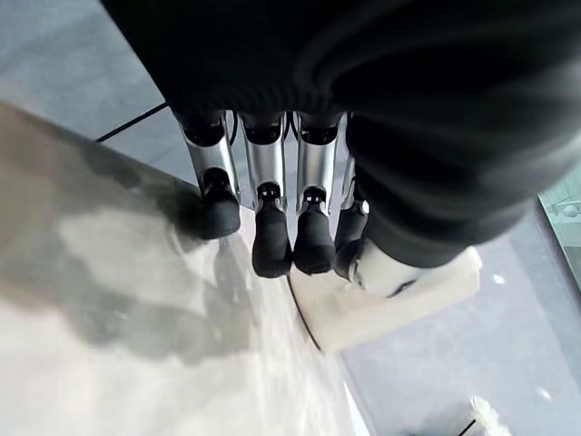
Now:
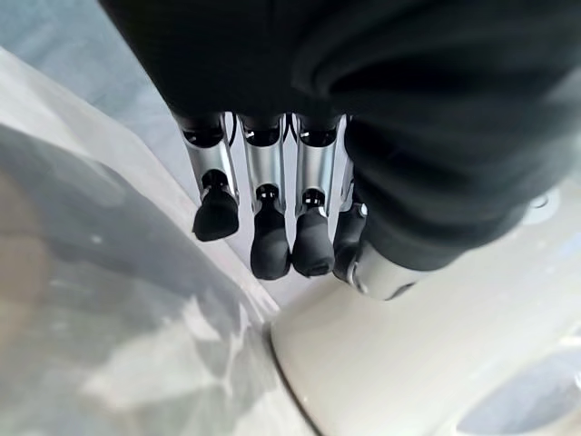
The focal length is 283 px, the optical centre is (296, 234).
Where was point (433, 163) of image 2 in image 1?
on the gripper
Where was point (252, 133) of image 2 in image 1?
on the gripper
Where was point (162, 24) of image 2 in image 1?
on the gripper
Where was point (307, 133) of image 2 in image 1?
on the gripper
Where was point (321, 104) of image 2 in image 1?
on the gripper
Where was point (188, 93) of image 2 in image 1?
on the gripper
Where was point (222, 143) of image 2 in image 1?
on the gripper
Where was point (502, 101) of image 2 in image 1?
on the gripper
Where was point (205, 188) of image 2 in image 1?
on the gripper
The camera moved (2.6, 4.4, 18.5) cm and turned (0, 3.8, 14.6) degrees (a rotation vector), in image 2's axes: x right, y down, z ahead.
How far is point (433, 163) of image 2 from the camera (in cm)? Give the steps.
Same point in image 1: it moves with the camera, so can't triangulate
Depth ~ 5.7 cm
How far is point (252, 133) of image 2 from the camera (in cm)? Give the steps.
Same point in image 1: it moves with the camera, so can't triangulate
Depth ~ 12.6 cm
